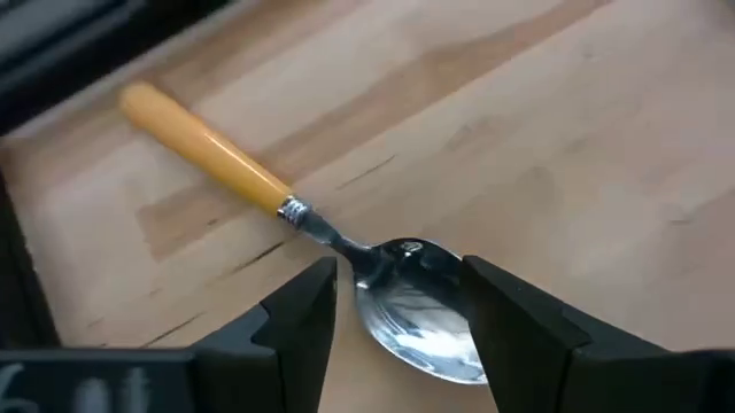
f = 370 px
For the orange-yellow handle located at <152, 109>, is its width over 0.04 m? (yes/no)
No.

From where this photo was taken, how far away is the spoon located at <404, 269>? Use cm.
About 13.2 cm.

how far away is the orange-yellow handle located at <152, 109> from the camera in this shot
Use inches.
About 6.0 in.

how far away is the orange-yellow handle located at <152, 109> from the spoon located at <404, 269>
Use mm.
About 123 mm.

